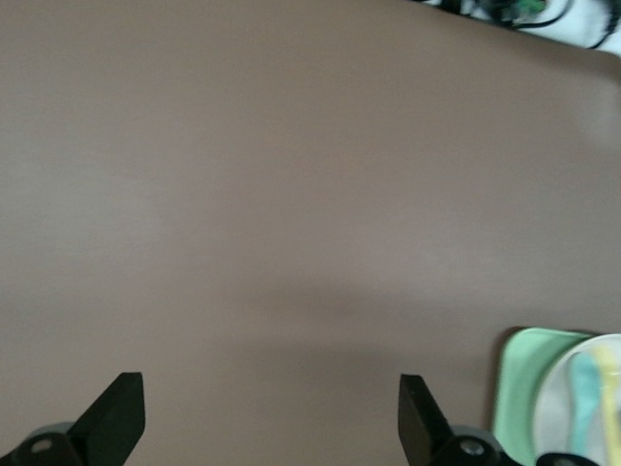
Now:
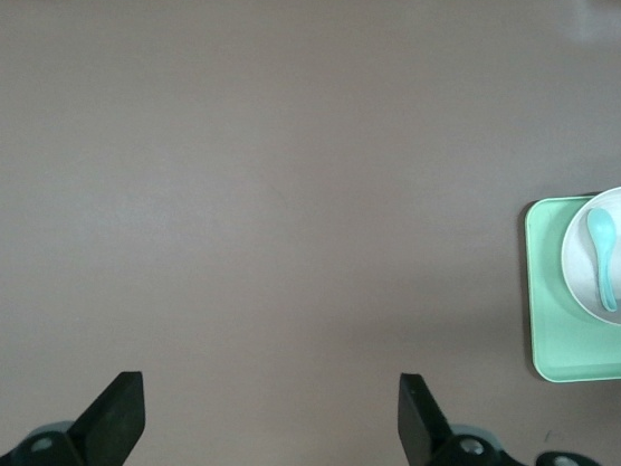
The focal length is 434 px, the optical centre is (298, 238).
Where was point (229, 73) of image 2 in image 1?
[155, 62]
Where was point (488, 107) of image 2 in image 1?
[486, 196]
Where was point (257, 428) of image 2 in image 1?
out of view
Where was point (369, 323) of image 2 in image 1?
[279, 457]
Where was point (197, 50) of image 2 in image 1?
[114, 17]
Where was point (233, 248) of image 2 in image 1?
[103, 317]
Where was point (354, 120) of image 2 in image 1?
[317, 171]
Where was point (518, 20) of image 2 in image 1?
[539, 98]
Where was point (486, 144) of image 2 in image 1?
[475, 242]
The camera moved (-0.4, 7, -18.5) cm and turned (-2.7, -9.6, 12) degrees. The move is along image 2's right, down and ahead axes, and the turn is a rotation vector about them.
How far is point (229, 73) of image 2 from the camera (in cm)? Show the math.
Match in image 1: (155, 62)
Lens distortion: small
Without the rotation = (155, 62) rotated by (2.7, 9.6, -12) degrees = (196, 72)
Parallax in x = 196 − 229 = -33 px
Pixels from centre = 196 − 298 = -102 px
Depth = (focal length × move right − pixels from centre × move ahead) / parallax = (434 × (-0.4) − (-102) × (-18.5)) / (-33) = (-173.6 − 1887) / (-33) = -2060.6 / (-33) = 62.4 cm
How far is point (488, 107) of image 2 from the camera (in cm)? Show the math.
Match in image 1: (486, 196)
Lens distortion: small
Without the rotation = (486, 196) rotated by (2.7, 9.6, -12) degrees = (565, 120)
Parallax in x = 565 − 488 = 77 px
Pixels from centre = 565 − 298 = 267 px
Depth = (focal length × move right − pixels from centre × move ahead) / parallax = (434 × (-0.4) − 267 × (-18.5)) / 77 = (-173.6 − (-4939.5)) / 77 = 4765.9 / 77 = 61.9 cm
